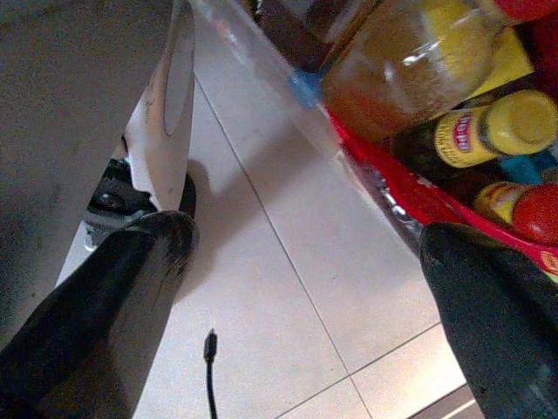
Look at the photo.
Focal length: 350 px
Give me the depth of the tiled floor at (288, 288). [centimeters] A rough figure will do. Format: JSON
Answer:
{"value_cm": 58}
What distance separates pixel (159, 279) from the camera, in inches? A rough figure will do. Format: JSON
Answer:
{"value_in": 3}
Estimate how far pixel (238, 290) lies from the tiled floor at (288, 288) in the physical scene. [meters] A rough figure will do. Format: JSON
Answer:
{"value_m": 0.08}
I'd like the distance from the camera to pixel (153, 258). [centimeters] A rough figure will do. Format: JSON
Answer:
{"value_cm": 7}
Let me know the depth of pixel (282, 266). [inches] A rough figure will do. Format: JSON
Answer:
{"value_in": 23}
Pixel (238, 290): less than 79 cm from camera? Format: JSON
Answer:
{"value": true}
